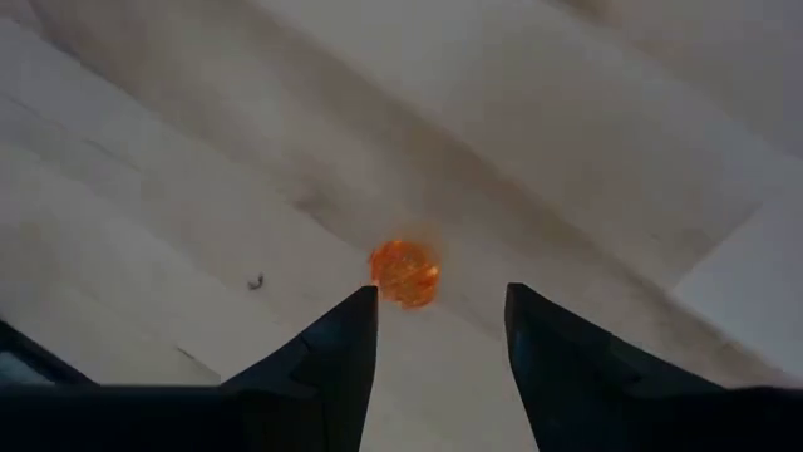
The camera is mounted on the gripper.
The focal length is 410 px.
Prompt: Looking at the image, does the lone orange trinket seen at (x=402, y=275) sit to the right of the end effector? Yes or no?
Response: No.

